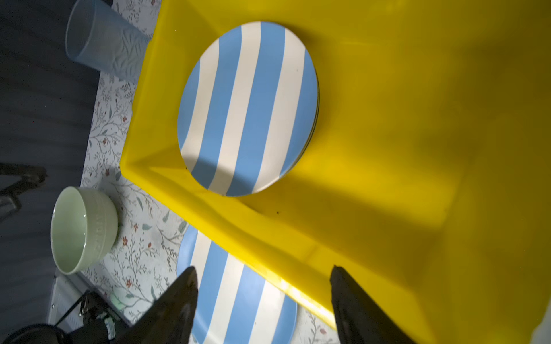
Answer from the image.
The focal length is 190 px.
Robot, how far forward along the tool axis is the inner striped plate near (x=247, y=107) from your fingertips? -> Around 18.4 cm.
Relative to the claw's center line in the wrist camera, how far up or down is the inner striped plate near (x=247, y=107)? -> 4.3 cm up.
What left-right shift would put the TCP in line with the inner striped plate near (x=247, y=107)? -> 1.9 cm left.
